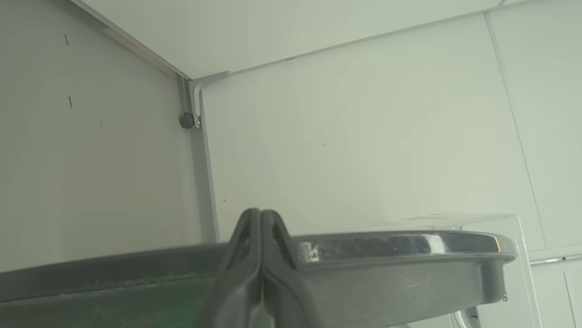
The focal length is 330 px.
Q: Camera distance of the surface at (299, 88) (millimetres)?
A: about 1028 millimetres
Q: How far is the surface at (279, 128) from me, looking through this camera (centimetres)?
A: about 102.5 centimetres
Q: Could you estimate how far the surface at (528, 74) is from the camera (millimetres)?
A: about 873 millimetres
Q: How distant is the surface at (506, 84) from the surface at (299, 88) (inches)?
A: about 21.3 inches
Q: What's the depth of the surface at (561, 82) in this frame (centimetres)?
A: about 85.1 centimetres
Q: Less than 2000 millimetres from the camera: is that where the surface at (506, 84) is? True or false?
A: true
